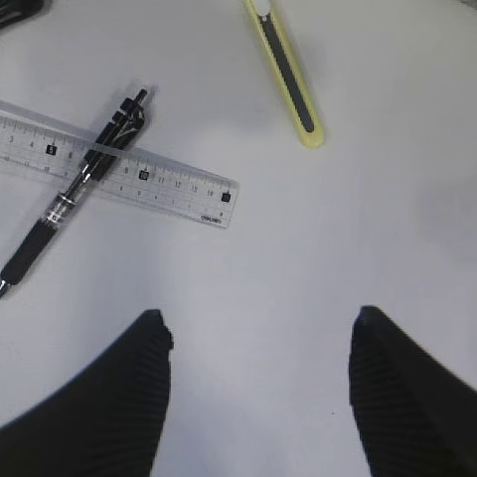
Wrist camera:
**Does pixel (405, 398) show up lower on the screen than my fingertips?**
yes

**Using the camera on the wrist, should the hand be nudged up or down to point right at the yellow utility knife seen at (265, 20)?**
up

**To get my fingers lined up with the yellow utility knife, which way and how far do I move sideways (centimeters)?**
right: 0.9 cm

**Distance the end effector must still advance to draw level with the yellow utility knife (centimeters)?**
~20.3 cm

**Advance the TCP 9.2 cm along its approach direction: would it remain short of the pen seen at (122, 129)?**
yes

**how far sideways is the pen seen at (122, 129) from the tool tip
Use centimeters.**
left: 7.3 cm

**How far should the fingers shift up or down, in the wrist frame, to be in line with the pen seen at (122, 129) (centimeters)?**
up: 0.6 cm

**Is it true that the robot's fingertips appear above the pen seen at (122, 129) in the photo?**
no

